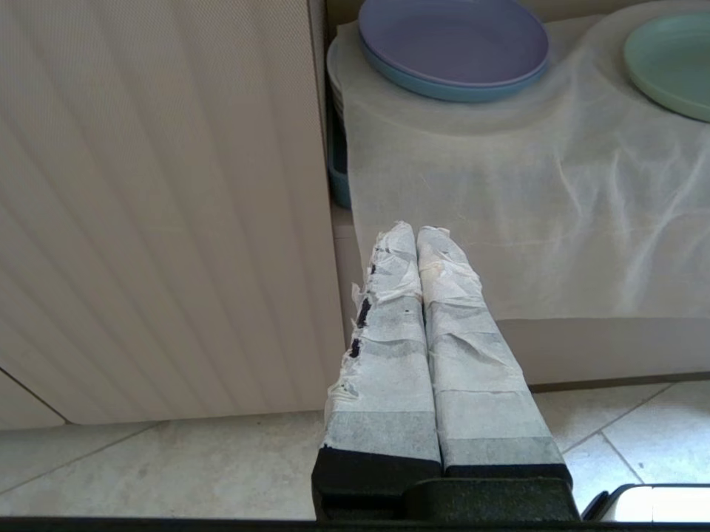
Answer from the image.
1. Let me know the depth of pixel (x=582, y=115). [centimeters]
around 45.0cm
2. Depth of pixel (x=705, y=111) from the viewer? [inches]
around 16.8in
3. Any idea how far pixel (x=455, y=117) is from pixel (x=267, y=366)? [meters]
around 0.362m
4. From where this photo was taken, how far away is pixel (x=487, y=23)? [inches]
around 21.2in
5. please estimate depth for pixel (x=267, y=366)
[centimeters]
around 59.4cm
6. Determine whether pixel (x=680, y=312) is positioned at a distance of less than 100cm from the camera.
yep
